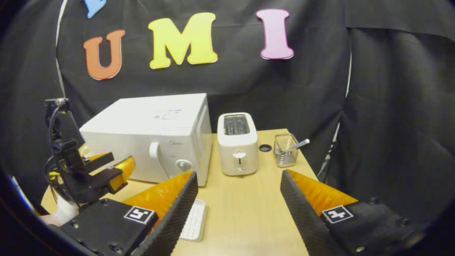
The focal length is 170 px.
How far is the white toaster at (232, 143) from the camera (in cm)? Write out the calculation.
Real size ≈ 11.5 cm
Edges: (219, 145), (257, 142)
Apparent size = sqrt((257 - 219)^2 + (145 - 142)^2) = 38 px
Distance = focal length * real size / apparent size = 170 * 11.5 / 38 = 51.4 cm
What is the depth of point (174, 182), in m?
0.12
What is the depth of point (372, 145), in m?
0.61
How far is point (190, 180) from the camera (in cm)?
12.7
